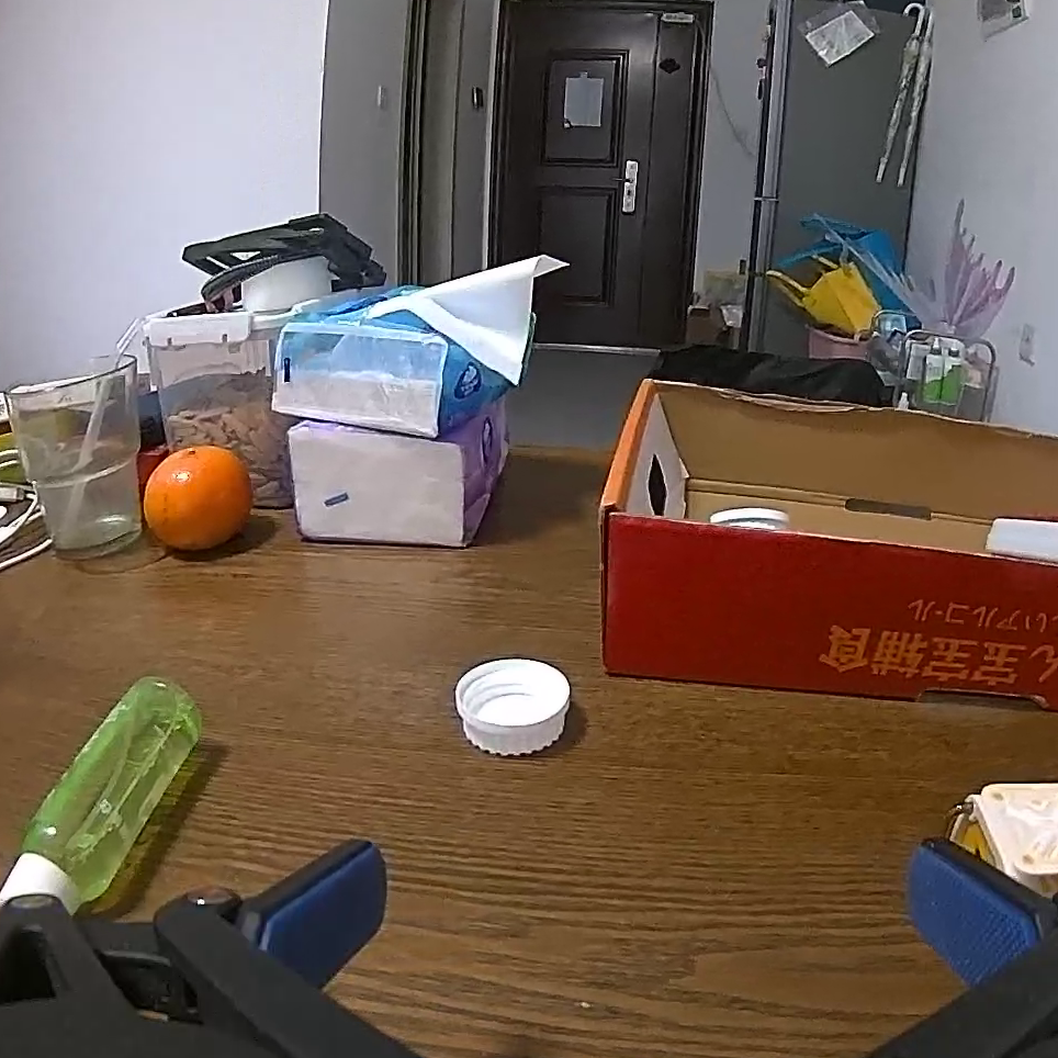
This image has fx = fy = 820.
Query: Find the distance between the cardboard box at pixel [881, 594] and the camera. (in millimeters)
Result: 298 mm
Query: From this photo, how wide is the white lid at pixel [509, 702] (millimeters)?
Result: 38 mm
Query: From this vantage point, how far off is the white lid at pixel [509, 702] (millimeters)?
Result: 285 mm
